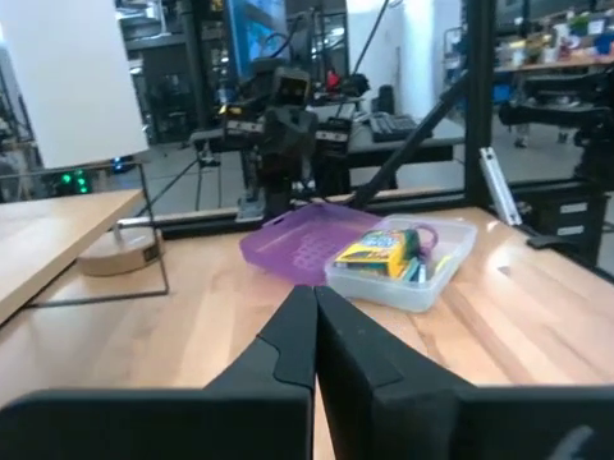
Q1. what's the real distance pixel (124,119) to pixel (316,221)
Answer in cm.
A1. 34.5

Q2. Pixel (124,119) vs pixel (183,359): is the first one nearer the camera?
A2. no

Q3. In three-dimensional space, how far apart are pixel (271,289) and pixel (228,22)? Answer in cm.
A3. 83.4

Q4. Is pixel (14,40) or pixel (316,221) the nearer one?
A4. pixel (14,40)

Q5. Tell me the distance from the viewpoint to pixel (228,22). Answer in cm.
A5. 106.9

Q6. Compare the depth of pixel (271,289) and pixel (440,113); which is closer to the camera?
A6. pixel (271,289)

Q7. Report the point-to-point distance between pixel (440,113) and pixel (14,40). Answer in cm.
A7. 65.1

